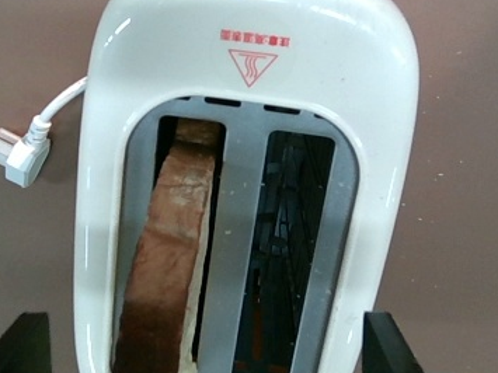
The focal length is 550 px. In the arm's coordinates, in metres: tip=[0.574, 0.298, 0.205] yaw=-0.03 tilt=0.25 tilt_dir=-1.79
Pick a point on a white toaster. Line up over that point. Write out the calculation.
White toaster: at (253, 56)
Spot straight below the gripper: (222, 227)
Offset right in the image ≈ 0.014 m
Offset up in the image ≈ 0.070 m
Image right, in the arm's axes = (cos(yaw), sin(yaw)) = (cos(-0.03), sin(-0.03)) = (1.000, -0.030)
Image up, in the arm's axes = (-sin(yaw), cos(yaw)) = (0.030, 1.000)
Move = offset right · image right + offset up · image up = 0.014 · (1.000, -0.030) + 0.070 · (0.030, 1.000) = (0.016, 0.070) m
Goal = tip + move = (0.574, 0.298) + (0.016, 0.070) = (0.590, 0.368) m
Length of the move = √(0.016² + 0.070²) = 0.072 m
Already lined up (within 0.02 m)? 0.072 ≥ 0.02, so no
